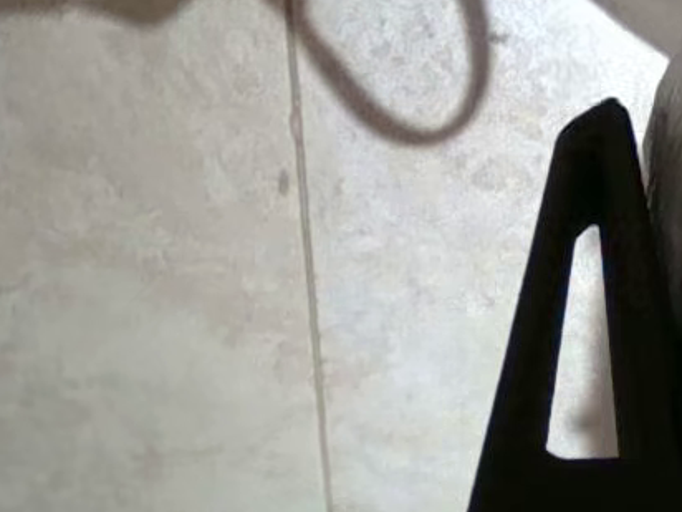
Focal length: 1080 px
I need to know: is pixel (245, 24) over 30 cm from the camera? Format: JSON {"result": true}
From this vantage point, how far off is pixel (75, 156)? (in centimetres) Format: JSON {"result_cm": 44.3}
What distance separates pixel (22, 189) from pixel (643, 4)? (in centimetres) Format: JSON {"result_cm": 25.1}
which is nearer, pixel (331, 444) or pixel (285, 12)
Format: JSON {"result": "pixel (285, 12)"}
